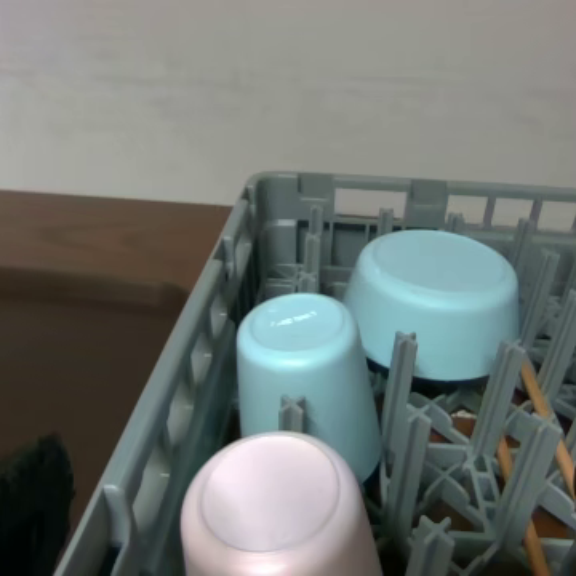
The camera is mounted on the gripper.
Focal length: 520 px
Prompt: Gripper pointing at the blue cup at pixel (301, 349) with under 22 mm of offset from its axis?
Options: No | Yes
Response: No

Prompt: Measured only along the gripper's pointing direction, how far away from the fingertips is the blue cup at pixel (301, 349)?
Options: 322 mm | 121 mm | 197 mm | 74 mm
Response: 121 mm

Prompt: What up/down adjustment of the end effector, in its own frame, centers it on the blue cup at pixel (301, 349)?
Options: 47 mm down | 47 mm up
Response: 47 mm down

